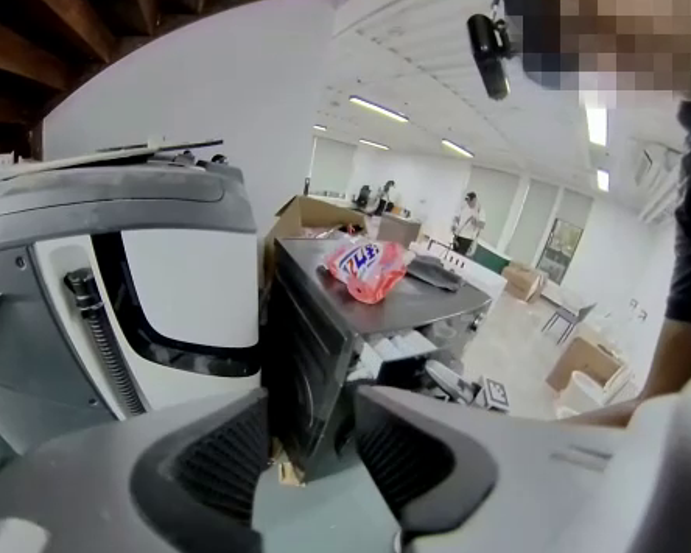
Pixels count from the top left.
**Question:** Estimate depth: the spot at pixel (209, 306). Reply in plain English.
**Answer:** Estimated at 36.2 centimeters.

**Question:** Estimate depth: the spot at pixel (223, 175). Reply in plain English.
**Answer:** Estimated at 41.0 centimeters.

**Question:** Estimate depth: the spot at pixel (203, 240). Reply in plain English.
**Answer:** Estimated at 30.8 centimeters.

**Question:** Estimate depth: the spot at pixel (148, 274). Reply in plain English.
**Answer:** Estimated at 25.6 centimeters.

**Question:** Estimate depth: the spot at pixel (517, 151). Reply in plain English.
**Answer:** Estimated at 403.8 centimeters.

